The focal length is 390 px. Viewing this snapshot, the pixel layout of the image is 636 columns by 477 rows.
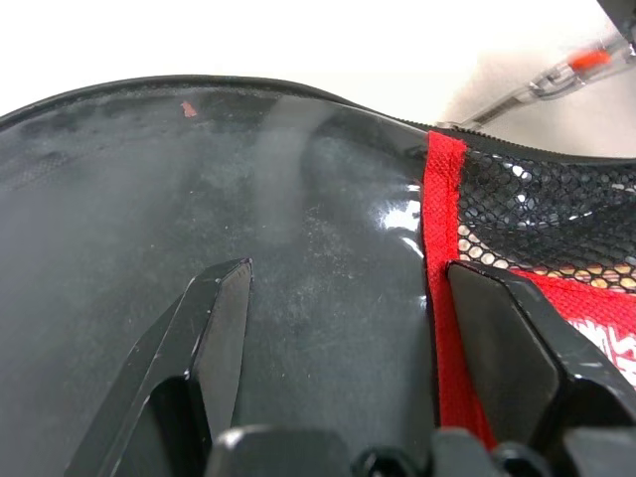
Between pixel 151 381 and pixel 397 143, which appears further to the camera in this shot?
pixel 397 143

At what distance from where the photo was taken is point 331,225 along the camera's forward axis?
0.119 m

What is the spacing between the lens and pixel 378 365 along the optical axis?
0.100 meters

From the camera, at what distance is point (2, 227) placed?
0.114 meters

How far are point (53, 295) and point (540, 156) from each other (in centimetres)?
14.6

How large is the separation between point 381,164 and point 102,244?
3.47 inches

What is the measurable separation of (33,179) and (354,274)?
106mm

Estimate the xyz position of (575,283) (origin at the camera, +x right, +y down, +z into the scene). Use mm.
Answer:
(71, 12, 106)

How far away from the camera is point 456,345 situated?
0.327 feet

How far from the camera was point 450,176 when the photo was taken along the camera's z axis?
4.76 inches

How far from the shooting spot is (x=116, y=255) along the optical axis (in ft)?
0.370

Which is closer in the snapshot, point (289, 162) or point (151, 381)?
point (151, 381)

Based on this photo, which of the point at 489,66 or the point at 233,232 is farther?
the point at 489,66

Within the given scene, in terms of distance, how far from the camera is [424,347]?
102 millimetres

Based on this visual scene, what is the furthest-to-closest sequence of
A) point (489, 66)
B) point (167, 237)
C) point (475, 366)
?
1. point (489, 66)
2. point (167, 237)
3. point (475, 366)

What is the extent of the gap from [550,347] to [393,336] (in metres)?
0.044

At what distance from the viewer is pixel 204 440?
6.6cm

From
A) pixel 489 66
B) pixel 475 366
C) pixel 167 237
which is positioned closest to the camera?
pixel 475 366

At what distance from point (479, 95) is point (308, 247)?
12.0 cm

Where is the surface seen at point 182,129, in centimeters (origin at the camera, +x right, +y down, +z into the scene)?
(-4.7, -3.9, 13.6)

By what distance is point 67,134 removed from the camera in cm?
12.9

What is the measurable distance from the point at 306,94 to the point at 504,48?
125 mm

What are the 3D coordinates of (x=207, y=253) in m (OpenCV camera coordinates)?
(-0.032, 0.004, 0.114)
